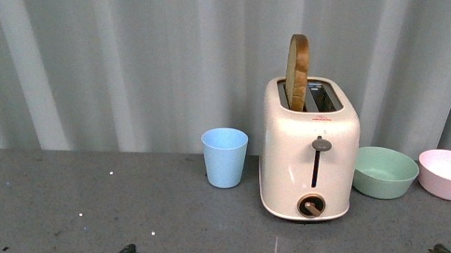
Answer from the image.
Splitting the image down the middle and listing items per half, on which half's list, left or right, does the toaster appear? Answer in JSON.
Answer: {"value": "right"}
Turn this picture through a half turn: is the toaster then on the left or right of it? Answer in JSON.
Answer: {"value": "left"}
